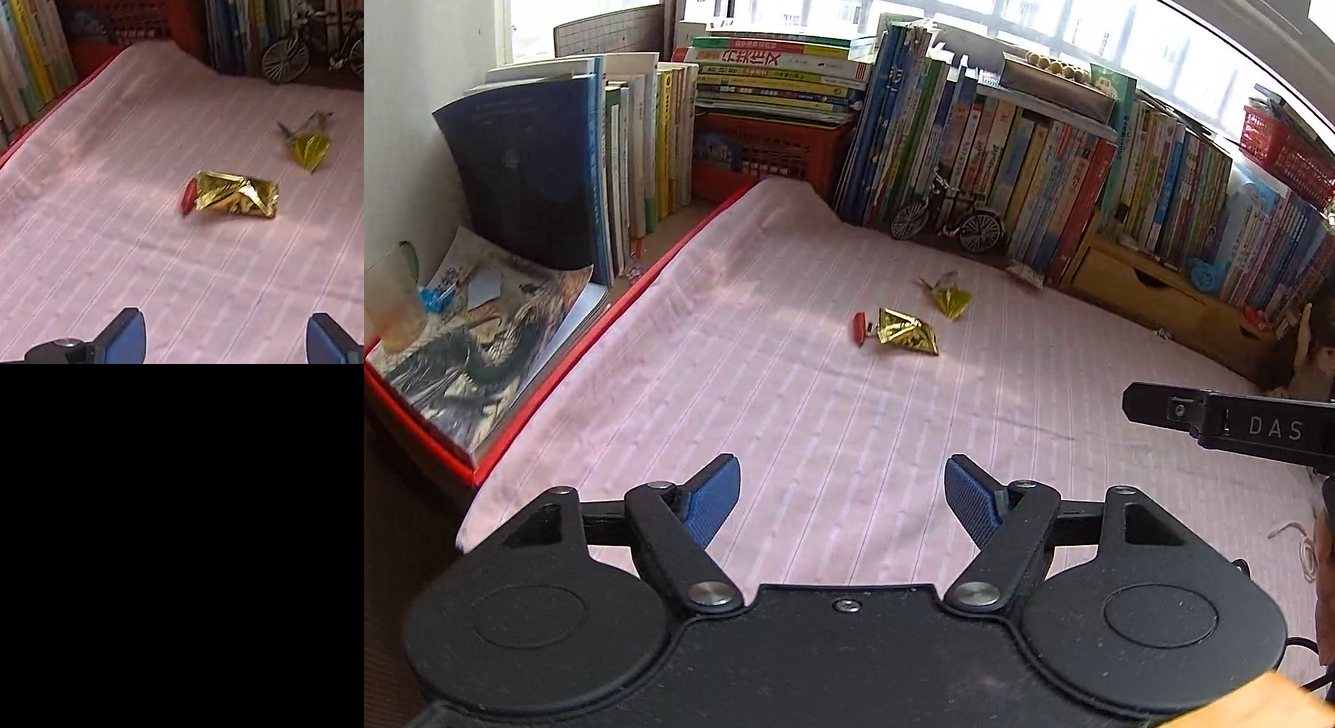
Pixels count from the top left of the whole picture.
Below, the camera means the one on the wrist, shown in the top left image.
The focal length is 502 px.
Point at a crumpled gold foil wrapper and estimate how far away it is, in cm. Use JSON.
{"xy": [236, 195], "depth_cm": 44.4}
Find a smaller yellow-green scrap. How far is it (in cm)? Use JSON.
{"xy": [308, 150], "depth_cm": 47.6}
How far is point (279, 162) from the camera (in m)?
0.495
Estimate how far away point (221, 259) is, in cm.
41.9
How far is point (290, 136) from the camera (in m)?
0.508
